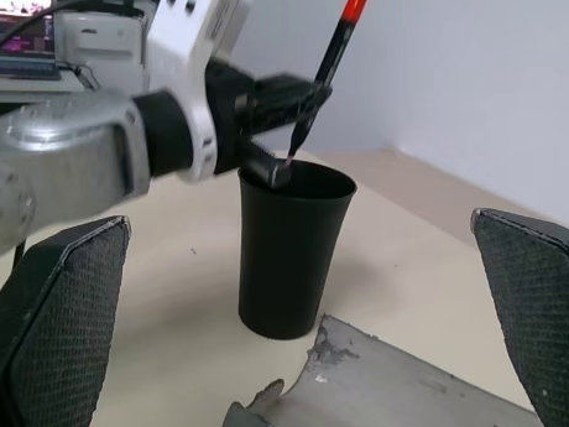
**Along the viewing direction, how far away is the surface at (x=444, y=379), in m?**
about 0.336 m

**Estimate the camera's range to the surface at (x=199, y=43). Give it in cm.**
about 23.1 cm

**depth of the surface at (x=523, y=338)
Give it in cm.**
about 8.6 cm

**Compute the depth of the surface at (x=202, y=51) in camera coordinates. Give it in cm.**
about 23.6 cm

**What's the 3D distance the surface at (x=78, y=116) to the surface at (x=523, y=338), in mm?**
about 200 mm

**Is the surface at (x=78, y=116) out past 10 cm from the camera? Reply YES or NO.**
YES

